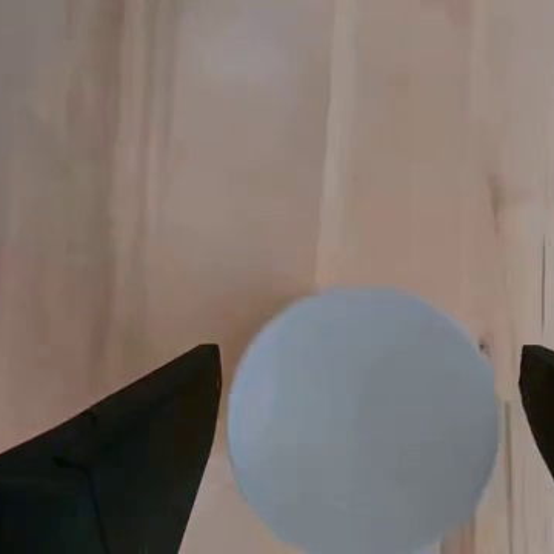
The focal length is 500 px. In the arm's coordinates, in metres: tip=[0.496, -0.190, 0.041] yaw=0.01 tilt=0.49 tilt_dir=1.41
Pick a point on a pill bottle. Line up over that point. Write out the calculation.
Pill bottle: pixel (363, 414)
Where the gripper would land: (379, 362)
Error right in the picture: about -0.008 m
Error up in the picture: about -0.007 m
Picture right, in the arm's axes = (cos(yaw), sin(yaw)) = (cos(0.01), sin(0.01)) = (1.000, 0.010)
Picture up, in the arm's axes = (-sin(yaw), cos(yaw)) = (-0.010, 1.000)
Move = error right * picture right + error up * picture up = -0.008 * (1.000, 0.010) + (-0.007) * (-0.010, 1.000) = (-0.008, -0.007) m
New position = tip + move = (0.496, -0.190) + (-0.008, -0.007) = (0.488, -0.197) m
Length of the move = sqrt((-0.008)^2 + (-0.007)^2) = 0.011 m
Lined up before the move (within 0.02 m)? 0.011 < 0.02, so yes
